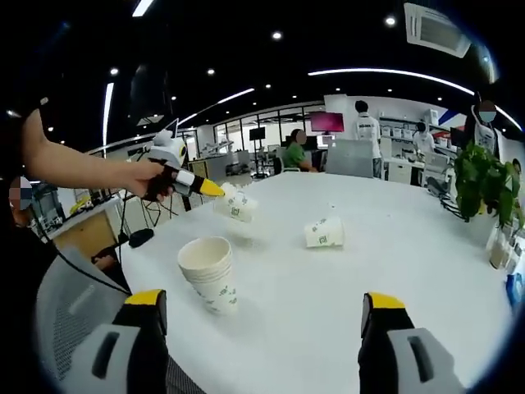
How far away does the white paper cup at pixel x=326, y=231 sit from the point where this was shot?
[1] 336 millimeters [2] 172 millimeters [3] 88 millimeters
[1] 336 millimeters
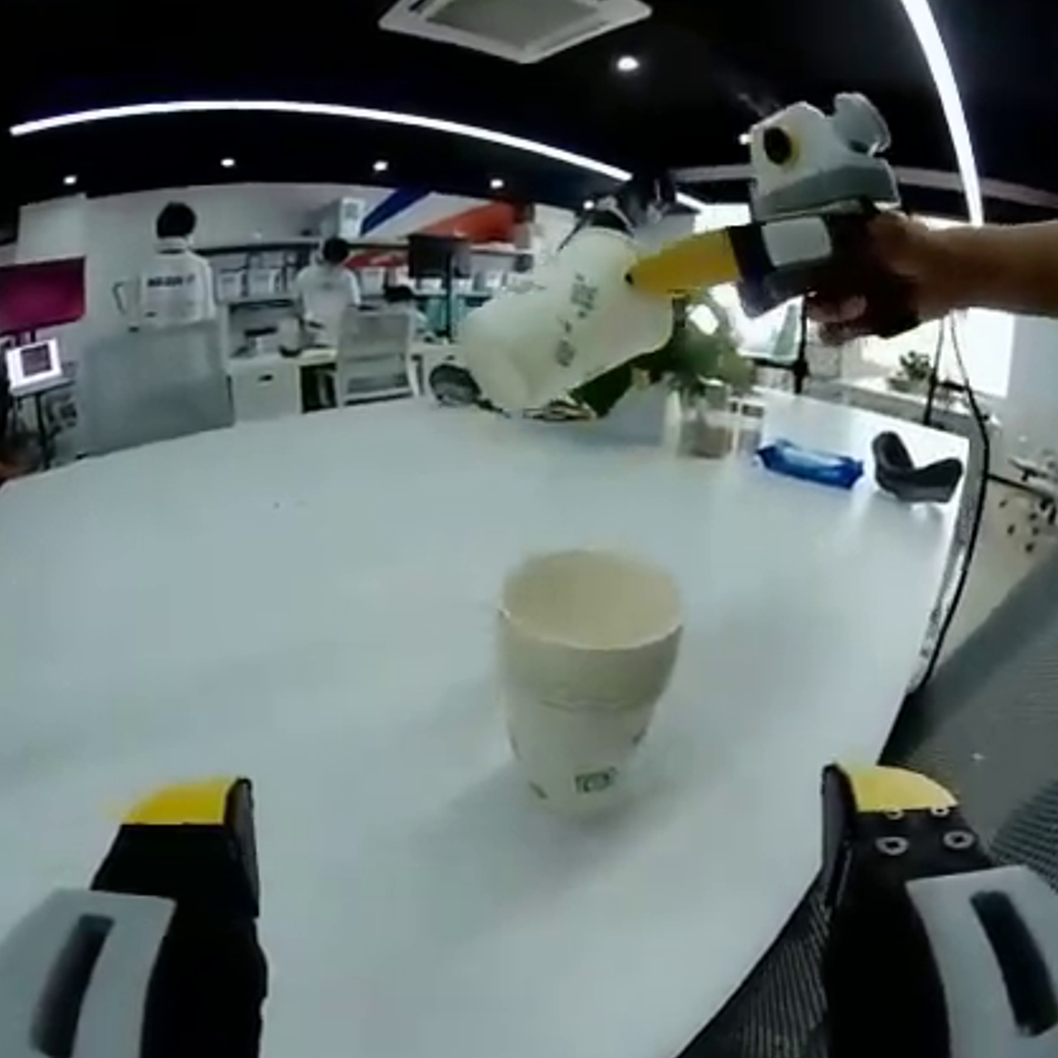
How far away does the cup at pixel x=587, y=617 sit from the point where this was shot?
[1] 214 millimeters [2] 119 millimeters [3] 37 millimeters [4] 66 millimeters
[1] 214 millimeters
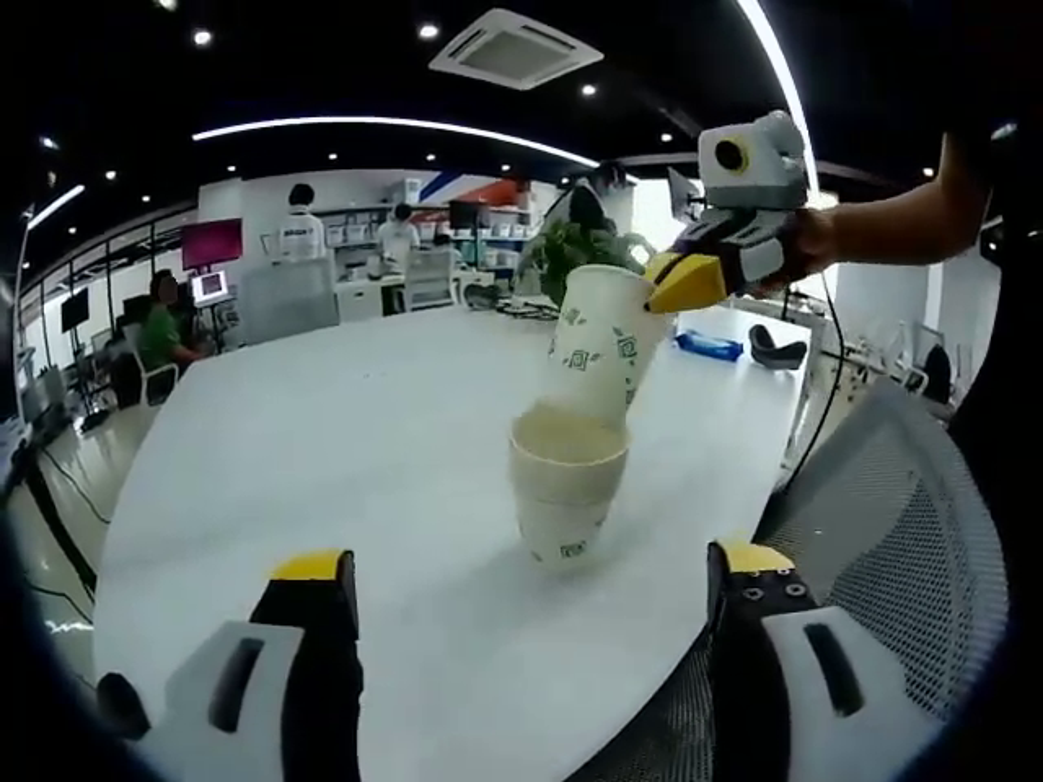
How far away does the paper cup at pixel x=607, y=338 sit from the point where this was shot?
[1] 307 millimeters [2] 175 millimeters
[2] 175 millimeters
